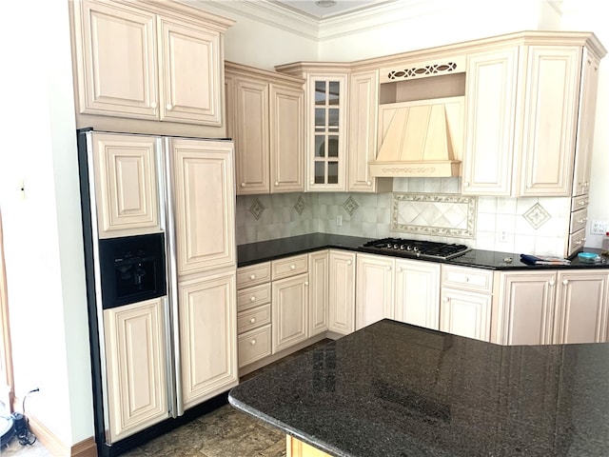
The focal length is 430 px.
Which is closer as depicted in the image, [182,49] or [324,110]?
[182,49]

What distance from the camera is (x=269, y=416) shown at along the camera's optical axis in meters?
1.14

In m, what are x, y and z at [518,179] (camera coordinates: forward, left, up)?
(3.07, -1.53, 0.35)

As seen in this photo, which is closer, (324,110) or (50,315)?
(50,315)

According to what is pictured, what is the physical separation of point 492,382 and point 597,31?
3.30 meters

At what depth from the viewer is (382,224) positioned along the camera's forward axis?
13.6 ft

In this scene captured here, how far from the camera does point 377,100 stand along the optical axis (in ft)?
12.2

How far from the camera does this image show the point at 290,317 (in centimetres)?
357

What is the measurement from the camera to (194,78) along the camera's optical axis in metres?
2.59

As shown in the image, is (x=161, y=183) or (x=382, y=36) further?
(x=382, y=36)

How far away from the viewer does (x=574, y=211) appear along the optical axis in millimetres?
3199

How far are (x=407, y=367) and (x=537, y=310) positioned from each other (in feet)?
6.88

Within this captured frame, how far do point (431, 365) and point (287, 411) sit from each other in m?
0.53

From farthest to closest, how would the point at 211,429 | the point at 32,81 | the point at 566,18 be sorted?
the point at 566,18 > the point at 211,429 > the point at 32,81

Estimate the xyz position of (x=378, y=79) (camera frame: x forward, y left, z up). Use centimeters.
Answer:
(368, -63, 127)

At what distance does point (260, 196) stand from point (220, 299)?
137 cm

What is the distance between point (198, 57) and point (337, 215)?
228 centimetres

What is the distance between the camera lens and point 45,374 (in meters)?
2.43

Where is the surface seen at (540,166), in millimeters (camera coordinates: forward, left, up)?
(3059, -1673, 443)

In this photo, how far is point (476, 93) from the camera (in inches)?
126

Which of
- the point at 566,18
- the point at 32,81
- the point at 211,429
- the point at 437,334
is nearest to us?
the point at 437,334

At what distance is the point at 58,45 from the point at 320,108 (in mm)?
2238

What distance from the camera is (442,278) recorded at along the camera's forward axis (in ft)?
10.6
